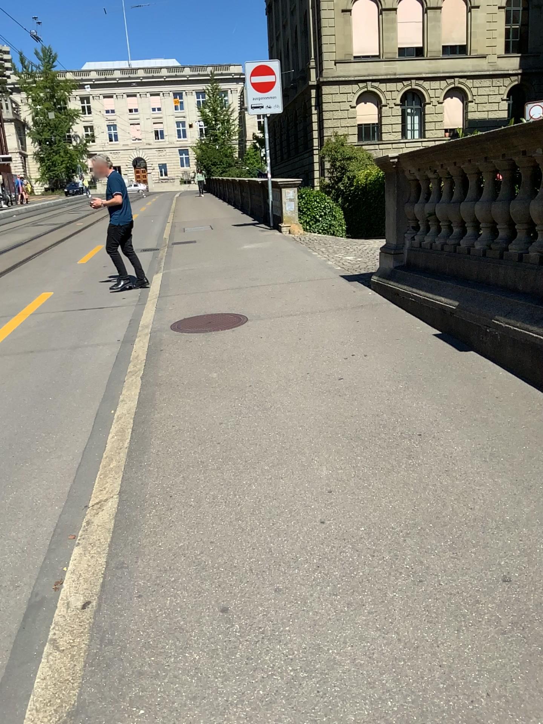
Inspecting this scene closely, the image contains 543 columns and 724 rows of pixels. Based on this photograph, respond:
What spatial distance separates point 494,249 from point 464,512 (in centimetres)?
256

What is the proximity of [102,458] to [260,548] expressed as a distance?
1.24 metres

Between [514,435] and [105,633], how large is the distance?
6.78 ft

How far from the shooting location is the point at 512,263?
4.13 metres

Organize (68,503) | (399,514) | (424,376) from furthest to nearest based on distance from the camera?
(424,376) → (68,503) → (399,514)

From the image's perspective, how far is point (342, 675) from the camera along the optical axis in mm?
1672

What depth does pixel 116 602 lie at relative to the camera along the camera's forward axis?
2053 millimetres

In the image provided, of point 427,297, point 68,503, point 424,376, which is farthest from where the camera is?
point 427,297

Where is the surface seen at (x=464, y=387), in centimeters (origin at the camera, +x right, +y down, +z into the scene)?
(114, 16, 359)

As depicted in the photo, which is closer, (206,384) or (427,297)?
(206,384)

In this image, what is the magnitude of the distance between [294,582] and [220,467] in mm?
940

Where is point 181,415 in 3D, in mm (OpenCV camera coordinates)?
(-540, 329, 3547)

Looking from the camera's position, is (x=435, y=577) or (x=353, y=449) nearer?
(x=435, y=577)

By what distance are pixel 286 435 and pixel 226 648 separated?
146 cm

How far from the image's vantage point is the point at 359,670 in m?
1.68

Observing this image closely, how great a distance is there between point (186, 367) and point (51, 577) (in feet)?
7.08

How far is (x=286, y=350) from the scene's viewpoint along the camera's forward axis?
177 inches

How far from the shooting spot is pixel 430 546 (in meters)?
2.19

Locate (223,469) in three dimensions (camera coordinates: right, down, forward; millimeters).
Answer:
(-235, 524, 2875)

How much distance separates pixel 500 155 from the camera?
4238 mm

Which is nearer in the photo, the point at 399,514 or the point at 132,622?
the point at 132,622

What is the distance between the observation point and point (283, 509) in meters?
2.51

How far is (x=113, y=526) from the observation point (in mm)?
2510
